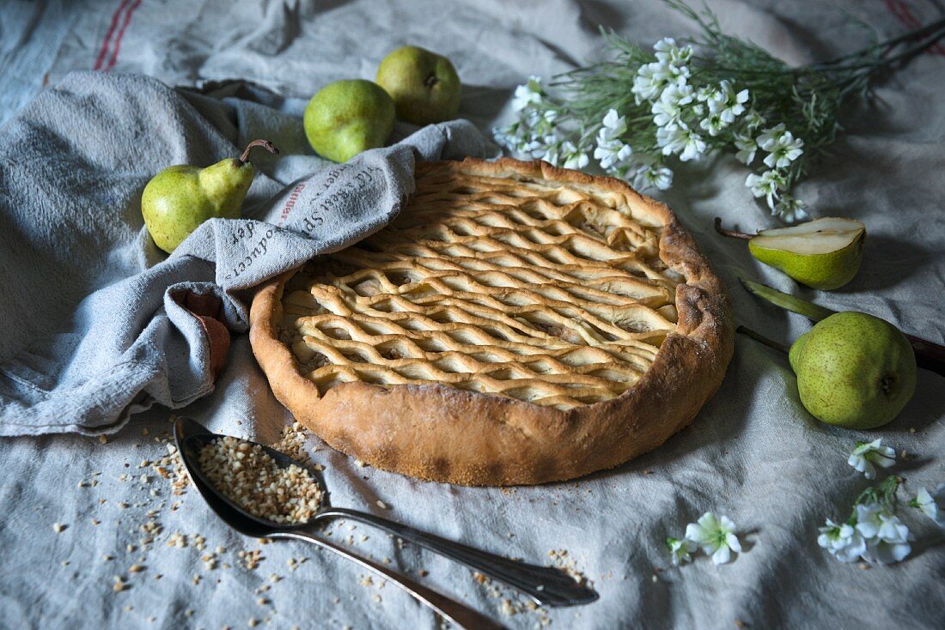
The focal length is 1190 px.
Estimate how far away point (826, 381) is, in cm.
61.5
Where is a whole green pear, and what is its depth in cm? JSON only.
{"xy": [196, 196], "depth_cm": 71.8}
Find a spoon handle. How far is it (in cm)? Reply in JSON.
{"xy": [485, 562], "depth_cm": 56.0}
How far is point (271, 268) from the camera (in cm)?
67.1
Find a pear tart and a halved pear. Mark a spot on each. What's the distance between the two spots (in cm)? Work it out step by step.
Pear tart: at (500, 329), depth: about 64.7 cm
Halved pear: at (813, 251), depth: about 71.4 cm
Offset in the image plane: about 19.6 cm
Depth offset = 71.4 - 64.7 = 6.7 cm
Distance = sqrt(offset in the image plane^2 + depth offset^2) = sqrt(19.6^2 + 6.7^2) = 20.7 cm
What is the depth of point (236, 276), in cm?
67.7
